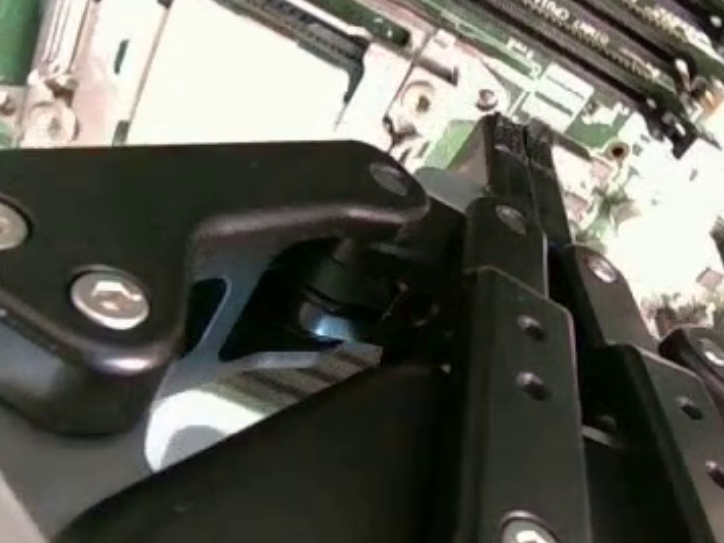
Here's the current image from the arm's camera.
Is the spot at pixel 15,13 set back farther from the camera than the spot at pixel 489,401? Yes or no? yes
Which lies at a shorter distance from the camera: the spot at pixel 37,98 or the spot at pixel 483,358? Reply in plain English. Between the spot at pixel 483,358 and the spot at pixel 37,98, the nearer to the camera turns out to be the spot at pixel 483,358.
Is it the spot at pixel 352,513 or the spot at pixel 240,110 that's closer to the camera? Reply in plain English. Comparing how far the spot at pixel 352,513 and the spot at pixel 240,110 are from the camera, the nearer is the spot at pixel 352,513.
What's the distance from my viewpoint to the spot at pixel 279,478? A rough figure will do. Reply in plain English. The camera is separated from the spot at pixel 279,478 by 3 inches.
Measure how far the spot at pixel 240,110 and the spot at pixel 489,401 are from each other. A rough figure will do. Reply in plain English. Straight-line distance, the spot at pixel 240,110 to the spot at pixel 489,401: 5 inches.
